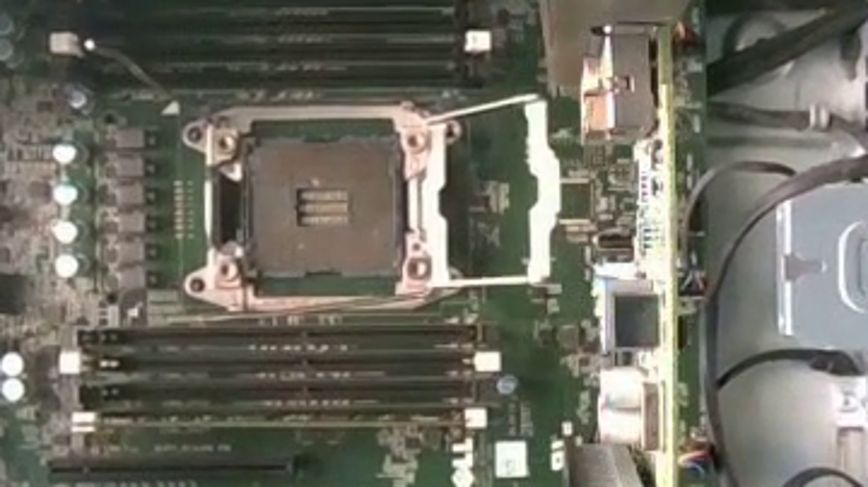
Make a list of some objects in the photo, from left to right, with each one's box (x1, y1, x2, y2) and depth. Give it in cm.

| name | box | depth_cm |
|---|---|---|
| black RAM slot | [46, 453, 299, 485] | 34.5 |
| black RAM slot | [77, 321, 482, 352] | 35.1 |
| black RAM slot | [92, 350, 470, 376] | 35.1 |
| black RAM slot | [96, 400, 473, 429] | 34.9 |
| black RAM slot | [99, 63, 485, 94] | 34.9 |
| black RAM slot | [99, 29, 461, 65] | 34.9 |
| CPU socket | [183, 99, 559, 313] | 35.1 |
| black cable | [716, 347, 863, 388] | 37.0 |

